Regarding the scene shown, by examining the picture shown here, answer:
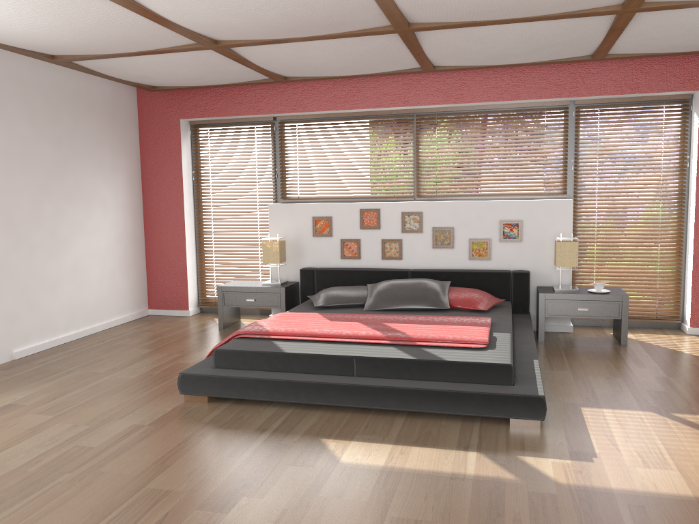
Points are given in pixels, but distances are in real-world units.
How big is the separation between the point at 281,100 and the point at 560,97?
2650 mm

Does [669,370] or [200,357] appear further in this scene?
[200,357]

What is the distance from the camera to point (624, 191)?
18.1ft

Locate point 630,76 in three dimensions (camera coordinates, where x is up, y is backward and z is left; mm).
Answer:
(1609, -5236, -2430)

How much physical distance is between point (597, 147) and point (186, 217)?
4172mm

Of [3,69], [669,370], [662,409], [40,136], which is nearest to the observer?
[662,409]

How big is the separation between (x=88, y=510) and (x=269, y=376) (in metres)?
1.36

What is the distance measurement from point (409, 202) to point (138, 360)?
9.12 ft

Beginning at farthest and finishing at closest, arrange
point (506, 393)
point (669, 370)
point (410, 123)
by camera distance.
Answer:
point (410, 123) → point (669, 370) → point (506, 393)

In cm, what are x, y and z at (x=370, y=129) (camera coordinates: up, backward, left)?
(132, -604, -21)

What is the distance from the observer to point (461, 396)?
10.9ft

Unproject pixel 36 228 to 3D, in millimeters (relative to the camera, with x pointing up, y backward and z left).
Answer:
(285, -5098, 2636)

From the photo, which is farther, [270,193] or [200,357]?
[270,193]

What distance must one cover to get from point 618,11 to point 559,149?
79.8 inches

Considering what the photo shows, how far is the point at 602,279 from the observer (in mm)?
5639

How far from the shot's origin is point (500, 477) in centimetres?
271

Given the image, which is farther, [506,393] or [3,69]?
[3,69]

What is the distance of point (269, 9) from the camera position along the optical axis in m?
3.43

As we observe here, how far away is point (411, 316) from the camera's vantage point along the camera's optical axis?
15.0 ft

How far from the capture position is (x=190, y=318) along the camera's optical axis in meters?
6.46

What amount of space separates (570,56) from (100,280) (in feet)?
15.5

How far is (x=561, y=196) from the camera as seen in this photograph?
18.5 ft

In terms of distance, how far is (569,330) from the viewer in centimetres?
548
